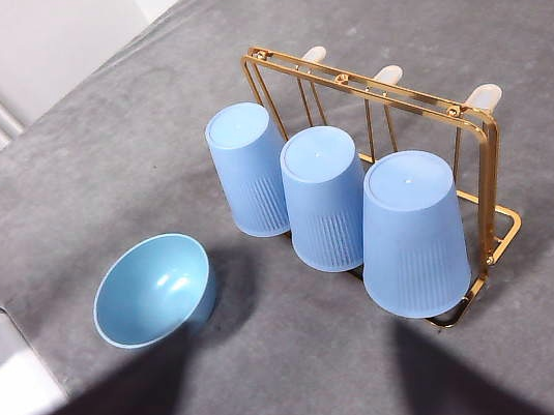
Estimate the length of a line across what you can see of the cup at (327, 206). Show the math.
Actual size ≈ 12.6 cm
Edges: (316, 126), (336, 271)
Size in pixels = √((336 - 316)² + (271 - 126)²) = 146 px
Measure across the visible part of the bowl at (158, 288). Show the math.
Actual size ≈ 9.9 cm
Edges: (137, 244), (165, 336)
Size in pixels = √((165 - 137)² + (336 - 244)²) = 96 px
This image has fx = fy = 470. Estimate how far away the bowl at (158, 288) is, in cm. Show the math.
Depth = focal length × actual size / size in pixels = 470 × 9.9 / 96 = 48.5 cm
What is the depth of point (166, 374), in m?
0.097
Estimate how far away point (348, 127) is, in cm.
56.9
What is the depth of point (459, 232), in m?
0.316
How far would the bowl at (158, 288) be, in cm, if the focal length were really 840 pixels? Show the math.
Depth = focal length × actual size / size in pixels = 840 × 9.9 / 96 = 86.6 cm
